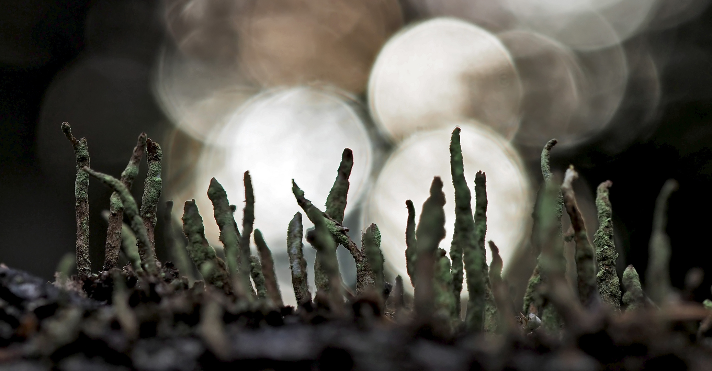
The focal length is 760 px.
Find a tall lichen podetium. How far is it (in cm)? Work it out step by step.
Position in the image: (460, 218)
Endpoints: (459, 127), (459, 318)
Size in the image = 318 - 127 = 191 px
Physical size ≈ 2.6 cm
Distance from the camera = focal length * physical size / size in the image = 760 * 2.6 / 191 = 10.3 cm
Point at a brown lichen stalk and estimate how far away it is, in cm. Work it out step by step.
Position in the image: (120, 208)
Endpoints: (104, 269), (142, 132)
Size in the image = sqrt((142 - 104)^2 + (269 - 132)^2) = 142 px
Physical size ≈ 2.3 cm
Distance from the camera = focal length * physical size / size in the image = 760 * 2.3 / 142 = 12.3 cm
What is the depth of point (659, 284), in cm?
9.1
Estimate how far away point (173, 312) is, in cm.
8.9
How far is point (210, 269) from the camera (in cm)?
10.8
